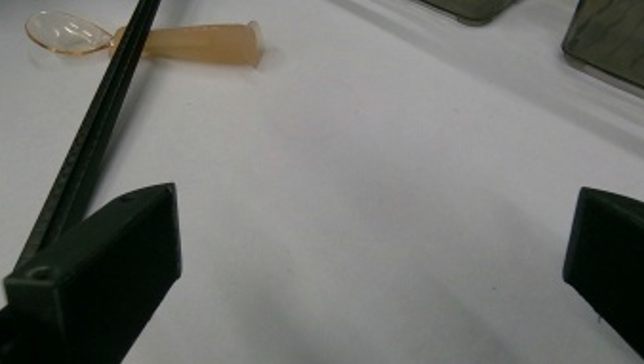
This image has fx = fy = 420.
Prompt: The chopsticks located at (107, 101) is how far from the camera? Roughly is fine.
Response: 7 inches

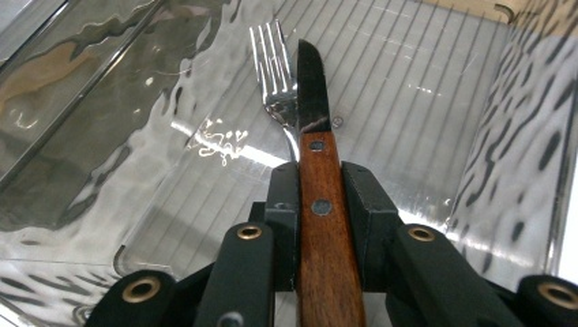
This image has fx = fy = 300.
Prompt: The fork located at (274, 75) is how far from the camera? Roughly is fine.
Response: 7 inches

